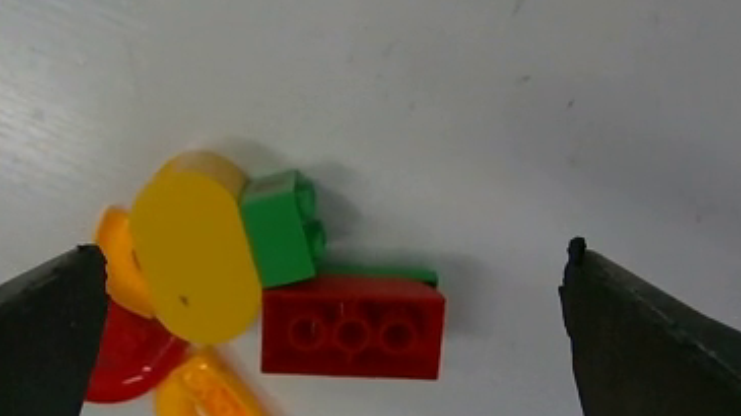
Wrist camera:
Operator: Would the yellow lego at (210,414) have to move leftward in the image to sit directly above or below the red lego at (331,323)?
Robot: no
Operator: A curtain drawn across the picture starting from the right side would cover which first, the red lego at (331,323) or the yellow lego at (210,414)?
Robot: the red lego
Operator: If you cropped rows off the bottom of the photo one at a time, which of the red lego at (331,323) or the yellow lego at (210,414) would disappear first?
Robot: the yellow lego
